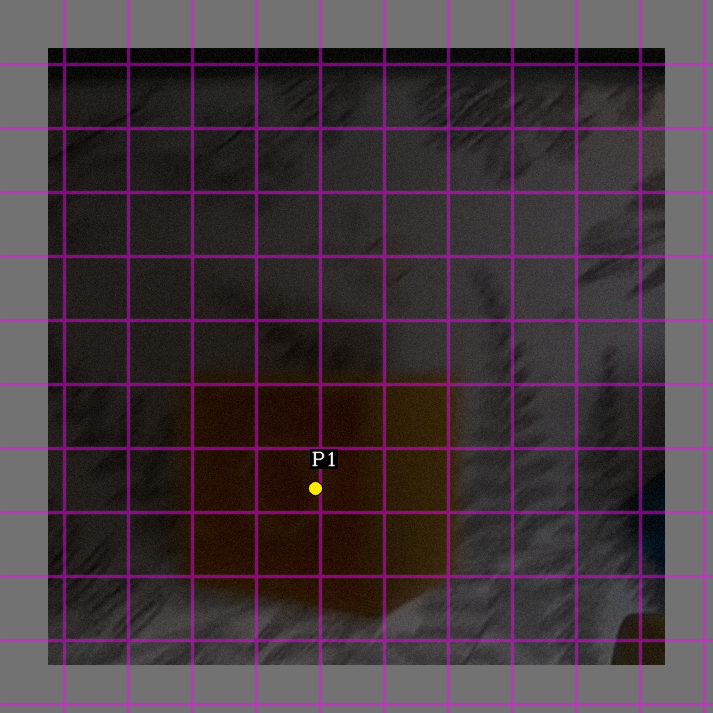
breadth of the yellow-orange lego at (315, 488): 4 centimetres
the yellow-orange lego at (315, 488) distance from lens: 12 centimetres
